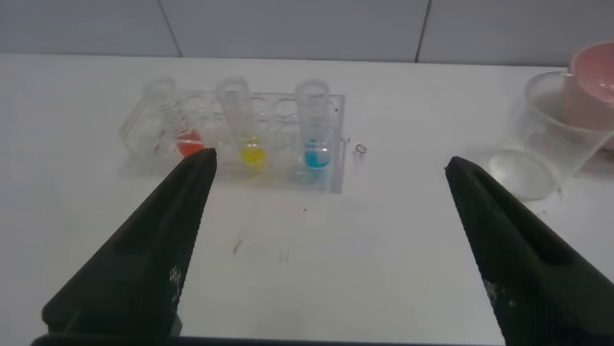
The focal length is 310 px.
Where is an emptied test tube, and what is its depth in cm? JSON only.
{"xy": [233, 94], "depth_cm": 29.1}
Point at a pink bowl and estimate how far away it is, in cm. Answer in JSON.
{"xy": [589, 65], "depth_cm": 37.5}
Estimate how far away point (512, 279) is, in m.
0.080
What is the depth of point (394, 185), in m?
0.352
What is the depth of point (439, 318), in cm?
26.5
